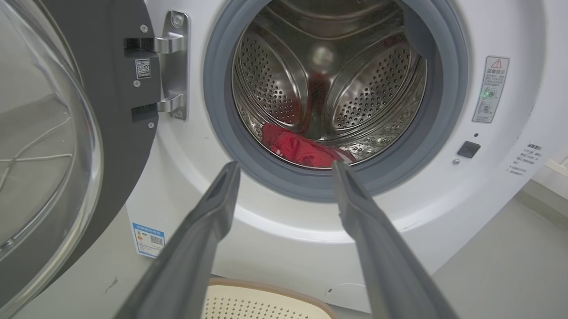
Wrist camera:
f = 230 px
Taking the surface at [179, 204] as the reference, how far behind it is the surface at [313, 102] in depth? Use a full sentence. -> With the surface at [179, 204] set to zero depth, the surface at [313, 102] sits at 27.6 centimeters.
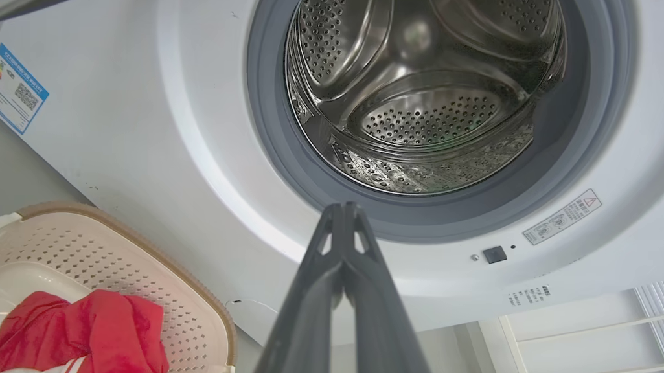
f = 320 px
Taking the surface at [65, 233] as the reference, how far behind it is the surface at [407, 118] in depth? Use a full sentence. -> With the surface at [65, 233] set to zero depth, the surface at [407, 118] sits at 34.9 centimeters.
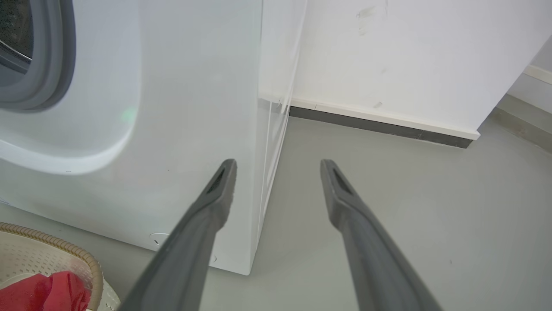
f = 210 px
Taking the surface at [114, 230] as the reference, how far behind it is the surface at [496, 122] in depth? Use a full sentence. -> With the surface at [114, 230] set to zero depth, the surface at [496, 122] sits at 58.7 centimeters.
